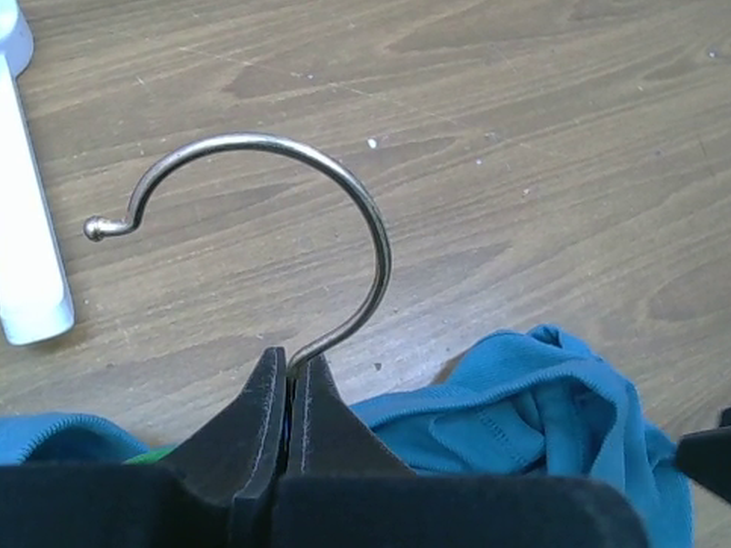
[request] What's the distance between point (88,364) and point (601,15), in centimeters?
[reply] Looks like 39.9 centimeters.
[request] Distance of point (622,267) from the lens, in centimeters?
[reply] Around 35.6 centimeters.
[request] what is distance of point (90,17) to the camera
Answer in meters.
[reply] Approximately 0.349 meters.
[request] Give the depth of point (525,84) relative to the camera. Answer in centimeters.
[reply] Around 39.1 centimeters.
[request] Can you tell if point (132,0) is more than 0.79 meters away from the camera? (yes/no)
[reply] no
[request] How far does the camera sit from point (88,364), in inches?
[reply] It's roughly 11.0 inches from the lens.
